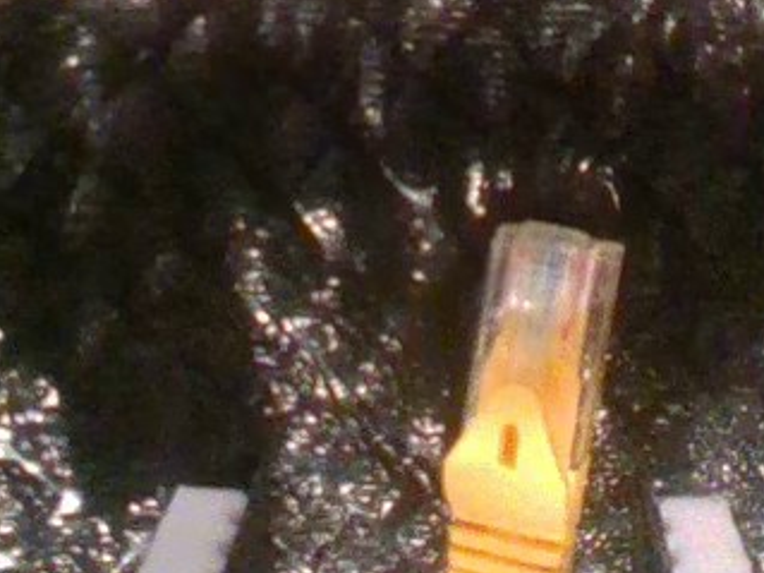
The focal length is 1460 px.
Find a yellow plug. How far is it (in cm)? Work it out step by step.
Location: (518, 463)
Edge pixels: (446, 494), (578, 517)
Size in pixels = √((578 - 446)² + (517 - 494)²) = 134 px
True size ≈ 1.3 cm
Depth = focal length × true size / size in pixels = 1460 × 1.3 / 134 = 14.2 cm
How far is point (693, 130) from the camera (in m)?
0.138
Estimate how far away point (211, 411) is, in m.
0.143
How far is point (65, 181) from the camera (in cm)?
13.1
